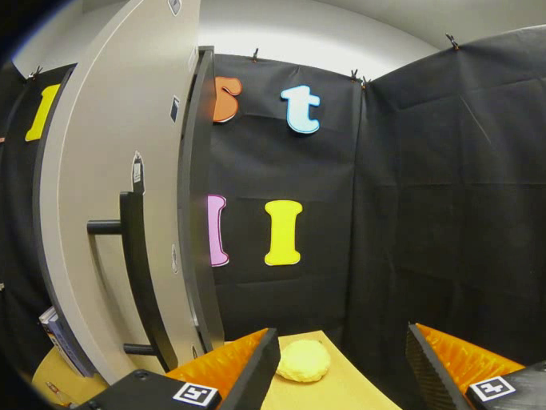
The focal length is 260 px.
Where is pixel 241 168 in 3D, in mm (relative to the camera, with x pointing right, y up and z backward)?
(-132, 167, -1046)

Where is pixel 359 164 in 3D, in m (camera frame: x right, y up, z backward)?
(0.405, 0.223, -1.165)

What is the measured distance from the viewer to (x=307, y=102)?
1117 mm

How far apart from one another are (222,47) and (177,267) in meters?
1.191

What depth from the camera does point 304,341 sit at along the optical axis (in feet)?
2.326

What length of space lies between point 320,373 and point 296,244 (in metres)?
0.633

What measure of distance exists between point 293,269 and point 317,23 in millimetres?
1582

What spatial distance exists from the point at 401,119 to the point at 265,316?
3.761 feet

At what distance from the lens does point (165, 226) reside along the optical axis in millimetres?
370

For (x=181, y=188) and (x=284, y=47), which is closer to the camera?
(x=181, y=188)

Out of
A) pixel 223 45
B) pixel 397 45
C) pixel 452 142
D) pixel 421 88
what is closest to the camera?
pixel 452 142

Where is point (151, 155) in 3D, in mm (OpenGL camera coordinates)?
(-160, 70, -301)

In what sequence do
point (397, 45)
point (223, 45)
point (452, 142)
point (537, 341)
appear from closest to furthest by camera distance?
point (537, 341), point (452, 142), point (223, 45), point (397, 45)

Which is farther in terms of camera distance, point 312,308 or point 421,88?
point 312,308

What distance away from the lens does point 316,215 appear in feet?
3.712

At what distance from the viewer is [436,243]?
741 millimetres

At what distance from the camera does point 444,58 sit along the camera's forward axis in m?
0.706

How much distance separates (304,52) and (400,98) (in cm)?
60.7

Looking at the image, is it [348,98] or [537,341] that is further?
[348,98]

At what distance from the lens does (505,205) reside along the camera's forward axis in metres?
0.515

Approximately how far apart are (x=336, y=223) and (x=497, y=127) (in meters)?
0.820

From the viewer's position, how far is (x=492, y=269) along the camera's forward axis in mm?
532

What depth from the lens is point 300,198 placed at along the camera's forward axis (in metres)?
1.112
